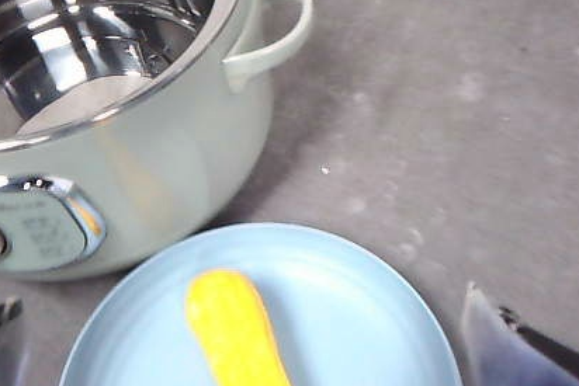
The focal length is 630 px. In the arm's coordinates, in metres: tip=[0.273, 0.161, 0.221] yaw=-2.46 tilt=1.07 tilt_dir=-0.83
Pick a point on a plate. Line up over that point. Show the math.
Plate: at (381, 353)
Spot straight below the gripper: below the picture
Gap right in the picture ≈ 0.052 m
Gap up in the picture ≈ 0.085 m
Picture right, in the arm's axes = (cos(yaw), sin(yaw)) = (cos(-2.46), sin(-2.46)) = (-0.777, -0.630)
Picture up, in the arm's axes = (-sin(yaw), cos(yaw)) = (0.630, -0.777)
Move = gap right × picture right + gap up × picture up = 0.052 × (-0.777, -0.630) + 0.085 × (0.630, -0.777) = (0.013, -0.099) m
Target = tip + move = (0.273, 0.161) + (0.013, -0.099) = (0.286, 0.062) m
Length of the move = √(0.013² + (-0.099)²) = 0.100 m
Lined up before the move (within 0.02 m)? 0.100 ≥ 0.02, so no
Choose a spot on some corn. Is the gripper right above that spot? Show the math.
Corn: at (253, 378)
Spot straight below the gripper: below the picture
Gap right in the picture ≈ -0.013 m
Gap up in the picture ≈ 0.061 m
Picture right, in the arm's axes = (cos(yaw), sin(yaw)) = (cos(-2.46), sin(-2.46)) = (-0.777, -0.630)
Picture up, in the arm's axes = (-sin(yaw), cos(yaw)) = (0.630, -0.777)
Move = gap right × picture right + gap up × picture up = -0.013 × (-0.777, -0.630) + 0.061 × (0.630, -0.777) = (0.049, -0.039) m
Target = tip + move = (0.273, 0.161) + (0.049, -0.039) = (0.322, 0.122) m
Length of the move = √(0.049² + (-0.039)²) = 0.063 m
Lined up (within 0.02 m)? 0.063 ≥ 0.02, so no
